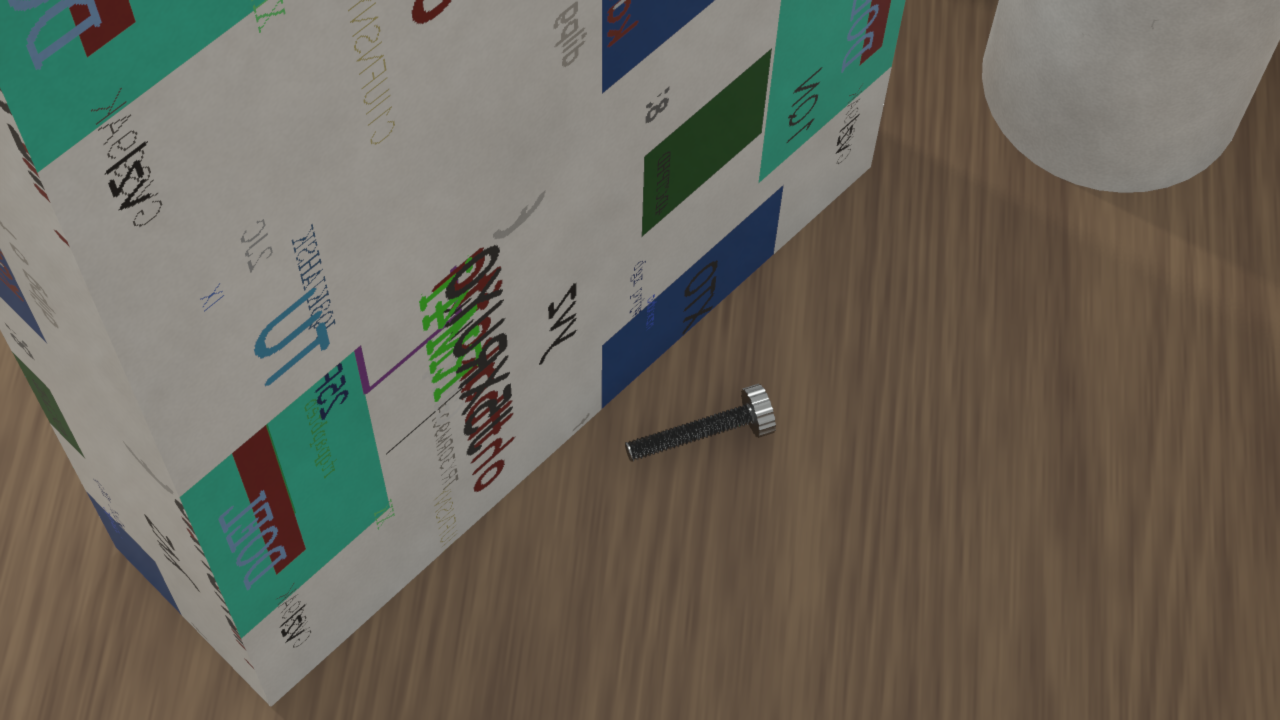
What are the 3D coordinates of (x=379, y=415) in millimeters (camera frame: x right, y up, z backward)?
(-50, -11, -401)

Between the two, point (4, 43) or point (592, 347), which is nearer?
point (4, 43)

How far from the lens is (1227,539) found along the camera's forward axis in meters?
0.484

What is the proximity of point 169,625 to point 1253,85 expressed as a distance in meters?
0.283

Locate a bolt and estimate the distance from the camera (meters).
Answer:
(699, 429), 0.486 meters

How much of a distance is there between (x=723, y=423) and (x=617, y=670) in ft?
0.205

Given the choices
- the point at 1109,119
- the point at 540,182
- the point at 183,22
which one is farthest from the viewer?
the point at 1109,119

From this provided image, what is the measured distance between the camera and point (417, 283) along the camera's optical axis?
376 mm

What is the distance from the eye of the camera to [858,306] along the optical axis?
0.510m

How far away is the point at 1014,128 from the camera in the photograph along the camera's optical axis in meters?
0.528

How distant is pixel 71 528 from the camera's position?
480mm

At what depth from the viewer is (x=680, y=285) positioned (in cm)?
48.0

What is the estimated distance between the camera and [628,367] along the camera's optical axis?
490 millimetres

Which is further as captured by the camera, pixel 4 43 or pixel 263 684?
pixel 263 684

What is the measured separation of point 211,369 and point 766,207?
18.3cm

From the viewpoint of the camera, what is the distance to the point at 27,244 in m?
0.308

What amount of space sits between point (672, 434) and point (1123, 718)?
0.389ft

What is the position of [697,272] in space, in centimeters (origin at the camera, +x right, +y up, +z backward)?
(1.3, 2.0, -48.3)
